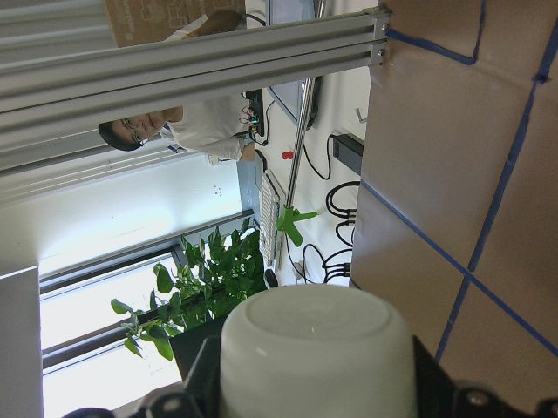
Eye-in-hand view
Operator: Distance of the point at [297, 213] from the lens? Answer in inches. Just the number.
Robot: 41.0
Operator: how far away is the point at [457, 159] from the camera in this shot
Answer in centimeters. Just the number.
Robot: 47.9
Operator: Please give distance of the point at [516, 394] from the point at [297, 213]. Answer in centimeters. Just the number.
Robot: 63.3
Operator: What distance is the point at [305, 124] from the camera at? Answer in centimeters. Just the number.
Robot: 86.1
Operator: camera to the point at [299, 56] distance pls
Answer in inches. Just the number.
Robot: 18.7
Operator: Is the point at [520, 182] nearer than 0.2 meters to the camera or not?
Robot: no
